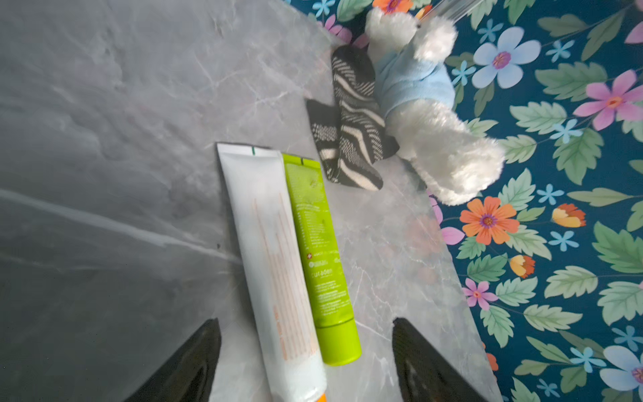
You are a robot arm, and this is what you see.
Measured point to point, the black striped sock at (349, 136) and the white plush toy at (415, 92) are 0.132 m apart.
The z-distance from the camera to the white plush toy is 0.303 m.
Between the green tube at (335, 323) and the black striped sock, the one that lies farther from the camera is the black striped sock.
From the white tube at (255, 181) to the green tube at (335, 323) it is 0.105 m.
